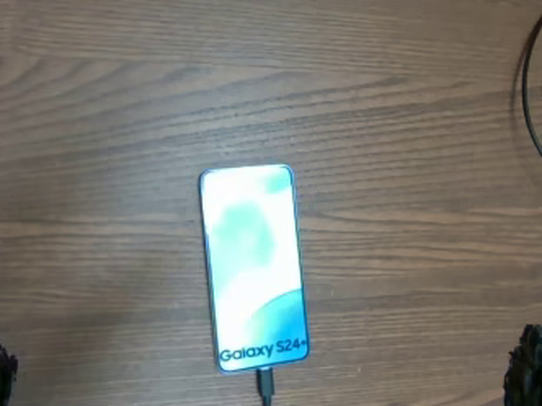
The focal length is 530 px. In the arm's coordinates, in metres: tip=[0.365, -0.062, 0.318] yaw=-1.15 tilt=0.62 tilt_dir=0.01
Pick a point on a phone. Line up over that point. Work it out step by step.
Phone: at (248, 196)
Going straight down, the gripper lands at: (144, 262)
Offset right in the picture ~ 0.078 m
Offset up in the picture ~ 0.053 m
Picture right, in the arm's axes = (cos(yaw), sin(yaw)) = (cos(-1.15), sin(-1.15)) = (0.408, -0.913)
Picture up, in the arm's axes = (-sin(yaw), cos(yaw)) = (0.913, 0.408)
Move = offset right * picture right + offset up * picture up = 0.078 * (0.408, -0.913) + 0.053 * (0.913, 0.408) = (0.080, -0.050) m
New position = tip + move = (0.365, -0.062) + (0.080, -0.050) = (0.445, -0.112) m
Distance to move = sqrt(0.080**2 + (-0.050)**2) = 0.094 m
Lined up already (within 0.02 m)? 0.094 >= 0.02, so no
